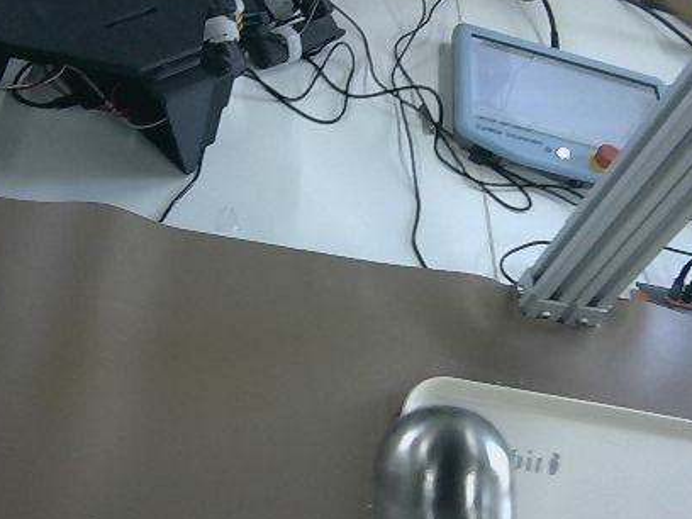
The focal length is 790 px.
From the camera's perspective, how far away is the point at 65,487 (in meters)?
0.442

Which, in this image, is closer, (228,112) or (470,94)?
(228,112)

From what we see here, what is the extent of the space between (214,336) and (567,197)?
0.491 m

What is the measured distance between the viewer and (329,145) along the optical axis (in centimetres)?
80.9

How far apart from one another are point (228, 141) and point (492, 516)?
2.221 ft

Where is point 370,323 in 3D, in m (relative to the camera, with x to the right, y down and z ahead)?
(0.017, 0.044, 0.558)

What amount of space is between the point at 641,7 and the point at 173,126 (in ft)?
2.711

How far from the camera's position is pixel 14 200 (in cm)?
54.0

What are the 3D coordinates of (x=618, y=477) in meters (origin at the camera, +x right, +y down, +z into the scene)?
(0.185, 0.148, 0.539)

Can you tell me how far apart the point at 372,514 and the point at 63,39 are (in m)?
0.422

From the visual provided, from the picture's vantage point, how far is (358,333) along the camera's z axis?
55.0 cm

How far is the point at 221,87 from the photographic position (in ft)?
2.195

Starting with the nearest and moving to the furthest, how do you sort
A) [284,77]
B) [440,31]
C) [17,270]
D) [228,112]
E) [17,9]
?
[17,270]
[17,9]
[228,112]
[284,77]
[440,31]

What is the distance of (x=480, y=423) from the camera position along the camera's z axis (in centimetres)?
13.9

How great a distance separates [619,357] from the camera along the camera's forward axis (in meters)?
0.602

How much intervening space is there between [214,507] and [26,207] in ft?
0.784

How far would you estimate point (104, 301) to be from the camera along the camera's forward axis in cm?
51.4

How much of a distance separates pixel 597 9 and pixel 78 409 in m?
0.958

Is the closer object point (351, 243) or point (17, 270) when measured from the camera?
point (17, 270)

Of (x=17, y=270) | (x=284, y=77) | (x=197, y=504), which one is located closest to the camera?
(x=197, y=504)

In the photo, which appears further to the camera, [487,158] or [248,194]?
[487,158]

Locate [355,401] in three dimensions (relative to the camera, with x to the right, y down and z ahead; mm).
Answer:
(6, 92, 520)

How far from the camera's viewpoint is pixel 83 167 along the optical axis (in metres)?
0.705
